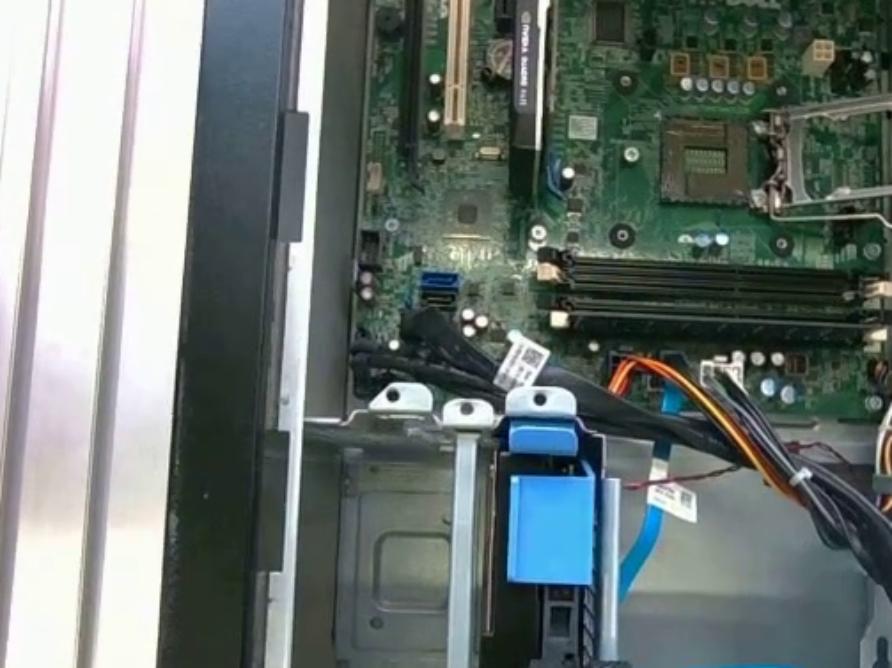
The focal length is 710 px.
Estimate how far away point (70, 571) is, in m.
0.32
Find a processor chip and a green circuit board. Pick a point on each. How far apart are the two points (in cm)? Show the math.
Processor chip: at (703, 153), depth ≈ 32.8 cm
Green circuit board: at (655, 69), depth ≈ 33.1 cm
Offset across the image ≈ 4.6 cm
Depth offset = 33.1 − 32.8 = 0.3 cm
Distance = √(offset across the image² + depth offset²) = √(4.6² + 0.3²) = 4.6 cm
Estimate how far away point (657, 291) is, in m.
0.31
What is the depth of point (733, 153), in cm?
32.8
